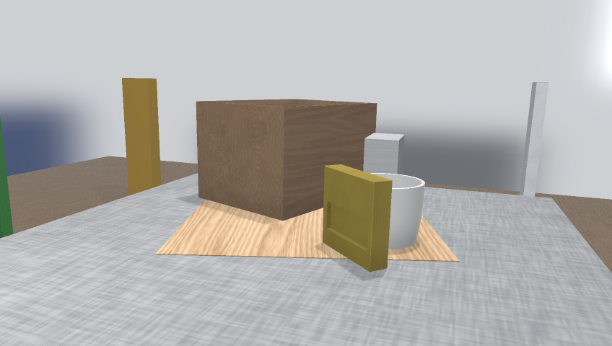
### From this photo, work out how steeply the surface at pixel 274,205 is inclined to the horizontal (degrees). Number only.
90

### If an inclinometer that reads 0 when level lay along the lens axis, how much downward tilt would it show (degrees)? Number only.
11

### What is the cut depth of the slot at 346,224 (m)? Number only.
0.006

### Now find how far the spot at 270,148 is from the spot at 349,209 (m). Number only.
0.198

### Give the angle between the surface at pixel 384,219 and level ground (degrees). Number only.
90

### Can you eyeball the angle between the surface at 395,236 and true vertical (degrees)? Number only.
8

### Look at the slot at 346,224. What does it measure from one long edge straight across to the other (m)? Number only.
0.036

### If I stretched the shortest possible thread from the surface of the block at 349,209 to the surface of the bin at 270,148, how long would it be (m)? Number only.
0.106

